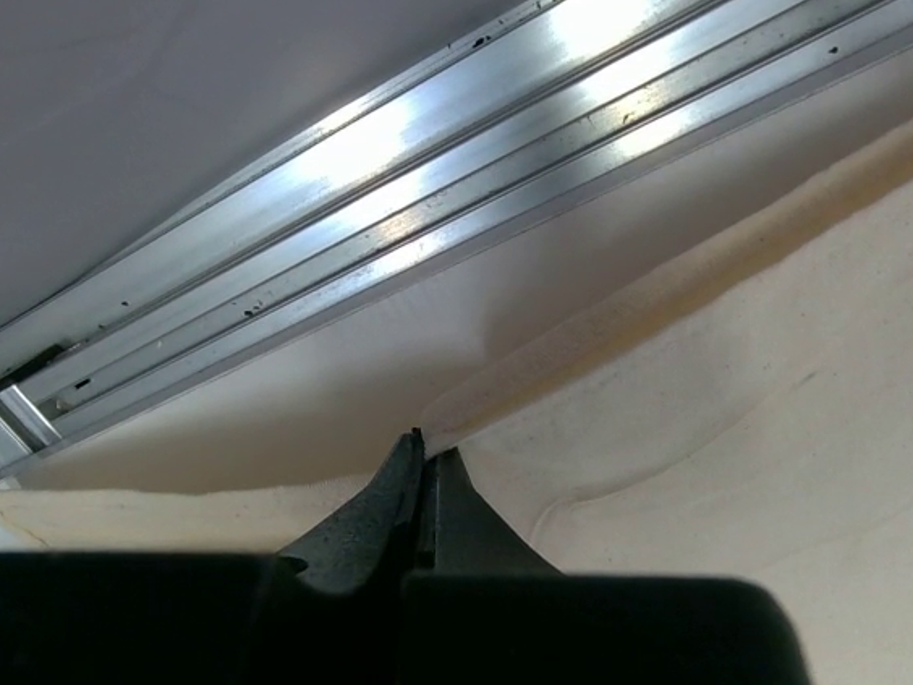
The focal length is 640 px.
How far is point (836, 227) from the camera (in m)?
0.174
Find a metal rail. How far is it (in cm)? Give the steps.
Location: (603, 80)
Edges: (386, 85), (467, 254)
Apparent size = sqrt((467 - 386)^2 + (254 - 85)^2) = 187 px
True size: about 5.2 cm
Depth = focal length * true size / apparent size = 640 * 5.2 / 187 = 17.8 cm
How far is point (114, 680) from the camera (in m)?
0.030
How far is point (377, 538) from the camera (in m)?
0.083
